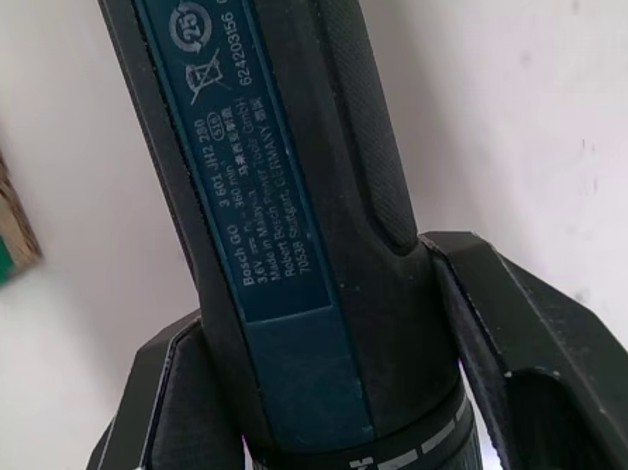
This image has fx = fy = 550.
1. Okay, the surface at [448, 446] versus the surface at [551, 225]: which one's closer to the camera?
The surface at [448, 446]
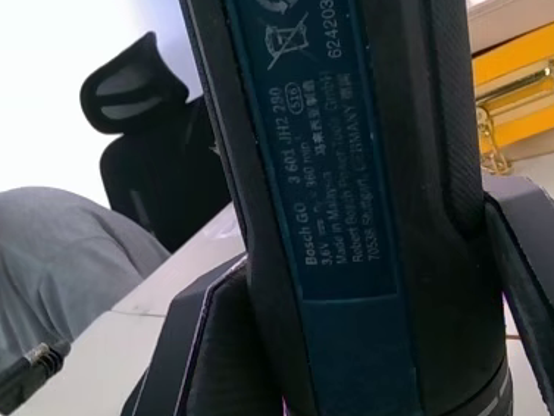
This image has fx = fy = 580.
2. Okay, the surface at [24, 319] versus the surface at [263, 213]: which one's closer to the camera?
The surface at [263, 213]
